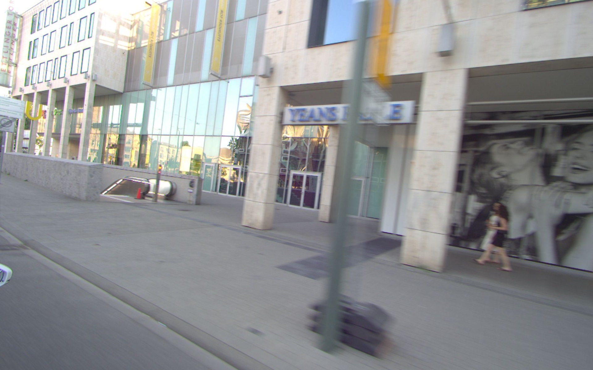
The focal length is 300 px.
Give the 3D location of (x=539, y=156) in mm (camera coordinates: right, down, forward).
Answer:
(6586, -961, 8296)

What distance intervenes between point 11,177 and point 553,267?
2331 centimetres

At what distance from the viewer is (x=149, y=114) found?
30723mm

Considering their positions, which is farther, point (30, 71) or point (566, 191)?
point (30, 71)

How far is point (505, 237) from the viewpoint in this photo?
738 cm

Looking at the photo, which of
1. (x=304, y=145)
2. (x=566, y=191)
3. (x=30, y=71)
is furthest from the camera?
(x=304, y=145)

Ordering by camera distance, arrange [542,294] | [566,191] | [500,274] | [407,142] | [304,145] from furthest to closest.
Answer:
[304,145], [407,142], [566,191], [500,274], [542,294]

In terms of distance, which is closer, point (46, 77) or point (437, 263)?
point (437, 263)

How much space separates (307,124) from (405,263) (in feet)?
14.6

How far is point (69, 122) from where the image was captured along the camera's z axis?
34.2 metres

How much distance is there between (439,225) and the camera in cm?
657

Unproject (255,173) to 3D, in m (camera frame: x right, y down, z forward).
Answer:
(-1.31, -0.60, 9.49)

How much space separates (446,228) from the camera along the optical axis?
21.3 feet

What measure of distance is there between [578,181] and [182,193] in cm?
1563

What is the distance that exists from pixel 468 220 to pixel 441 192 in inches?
131

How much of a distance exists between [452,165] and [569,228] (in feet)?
13.8

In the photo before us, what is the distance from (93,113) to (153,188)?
2838cm

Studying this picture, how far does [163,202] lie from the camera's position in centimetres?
1505

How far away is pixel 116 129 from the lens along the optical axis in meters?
34.3

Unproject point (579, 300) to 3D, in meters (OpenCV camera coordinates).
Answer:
(5.23, 1.92, 5.66)

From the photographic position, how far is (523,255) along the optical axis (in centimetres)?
837

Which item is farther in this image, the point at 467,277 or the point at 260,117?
the point at 260,117

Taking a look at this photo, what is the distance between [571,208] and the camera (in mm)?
7898
